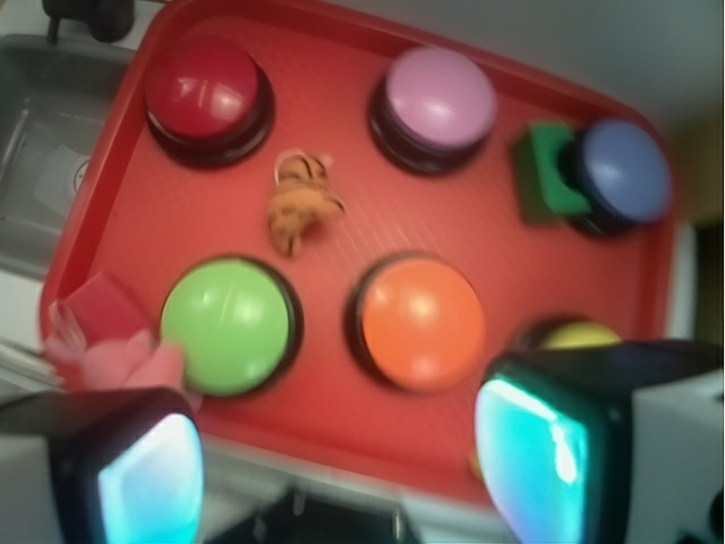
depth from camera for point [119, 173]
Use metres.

approximately 0.24 metres

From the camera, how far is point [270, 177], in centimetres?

approximately 25 centimetres

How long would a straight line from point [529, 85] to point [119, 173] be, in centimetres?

approximately 30 centimetres

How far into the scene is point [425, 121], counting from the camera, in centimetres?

approximately 23 centimetres

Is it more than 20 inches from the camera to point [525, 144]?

no

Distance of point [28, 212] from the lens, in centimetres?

approximately 29 centimetres

